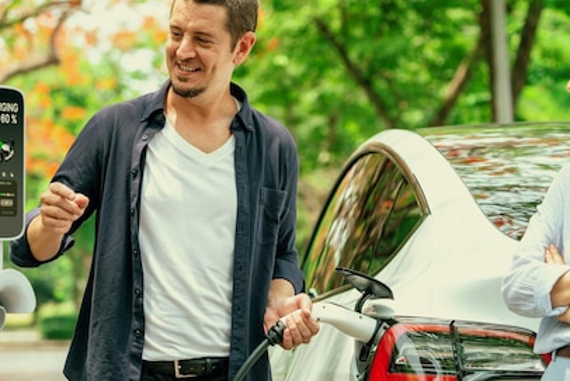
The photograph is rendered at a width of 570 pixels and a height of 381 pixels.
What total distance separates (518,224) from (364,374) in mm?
542

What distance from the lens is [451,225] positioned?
132 inches

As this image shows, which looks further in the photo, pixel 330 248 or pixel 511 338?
pixel 330 248

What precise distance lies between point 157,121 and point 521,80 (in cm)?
1160

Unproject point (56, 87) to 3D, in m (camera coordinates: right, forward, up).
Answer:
(-4.96, 30.97, 2.23)

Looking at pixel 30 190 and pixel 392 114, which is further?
pixel 30 190

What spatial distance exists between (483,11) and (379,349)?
37.3 feet

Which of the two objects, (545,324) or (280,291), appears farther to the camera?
(280,291)

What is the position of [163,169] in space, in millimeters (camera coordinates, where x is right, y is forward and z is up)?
(-295, 3461, 51)

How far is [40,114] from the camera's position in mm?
29915

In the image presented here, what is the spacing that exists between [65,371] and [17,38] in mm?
18576

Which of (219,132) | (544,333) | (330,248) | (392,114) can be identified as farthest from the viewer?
(392,114)

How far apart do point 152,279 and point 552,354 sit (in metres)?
1.00

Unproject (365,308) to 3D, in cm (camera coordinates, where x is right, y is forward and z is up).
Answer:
(18, 318, -26)

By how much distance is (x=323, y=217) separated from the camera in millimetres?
5457

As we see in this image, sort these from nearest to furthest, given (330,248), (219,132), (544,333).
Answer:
(544,333) < (219,132) < (330,248)

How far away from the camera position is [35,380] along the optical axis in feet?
51.4

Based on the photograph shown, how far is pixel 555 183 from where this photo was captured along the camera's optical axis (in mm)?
3113

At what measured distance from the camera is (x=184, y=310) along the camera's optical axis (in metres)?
3.40

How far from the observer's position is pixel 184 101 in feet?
11.7

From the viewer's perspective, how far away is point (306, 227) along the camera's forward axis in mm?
21622

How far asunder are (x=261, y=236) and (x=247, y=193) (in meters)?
0.13

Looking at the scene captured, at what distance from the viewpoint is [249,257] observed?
3453mm
